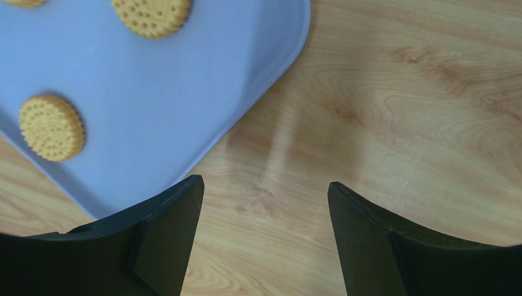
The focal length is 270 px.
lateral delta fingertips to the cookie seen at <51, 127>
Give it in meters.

left 0.155 m

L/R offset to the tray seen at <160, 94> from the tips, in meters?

left 0.069 m

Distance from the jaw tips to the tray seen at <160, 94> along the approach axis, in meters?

0.056 m

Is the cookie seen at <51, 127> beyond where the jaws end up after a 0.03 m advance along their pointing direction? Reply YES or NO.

YES

